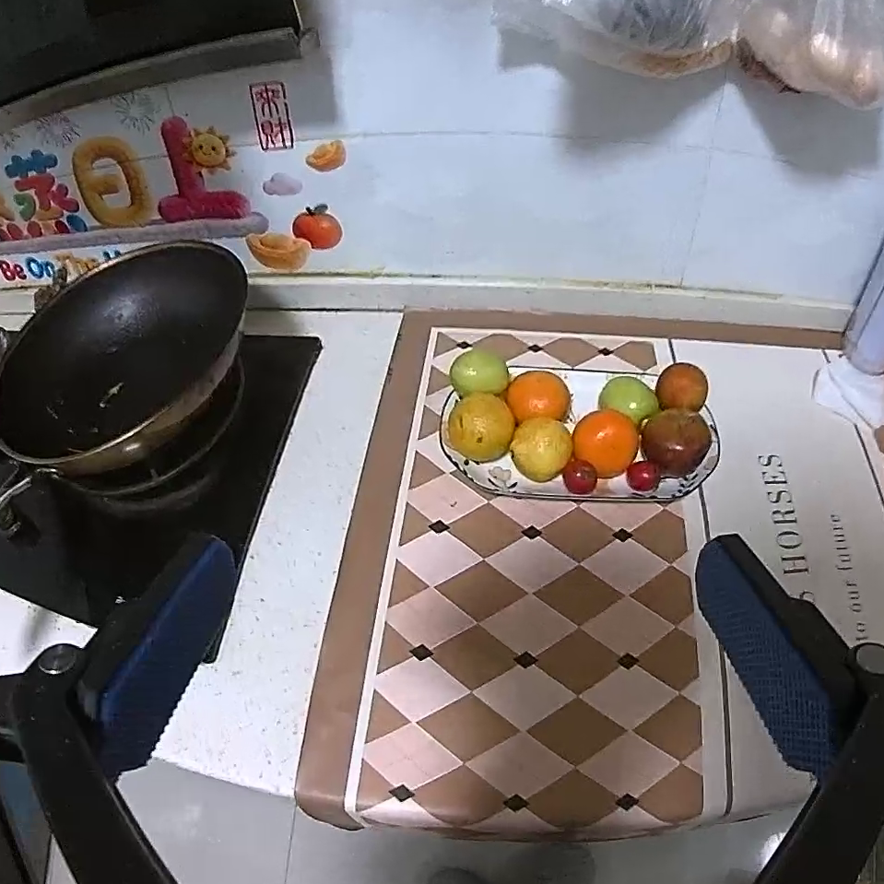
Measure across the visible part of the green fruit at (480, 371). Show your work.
Real size ≈ 5.7 cm
Edges: (449, 371), (508, 371)
Apparent size = 508 − 449 = 59 px
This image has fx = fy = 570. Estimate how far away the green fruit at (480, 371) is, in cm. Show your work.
Depth = focal length × real size / apparent size = 570 × 5.7 / 59 = 55.1 cm
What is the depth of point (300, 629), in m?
0.425
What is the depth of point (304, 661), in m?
0.404
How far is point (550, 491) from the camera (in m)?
0.505
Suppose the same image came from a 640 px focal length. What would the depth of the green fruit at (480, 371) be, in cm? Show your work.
Depth = focal length × real size / apparent size = 640 × 5.7 / 59 = 61.8 cm
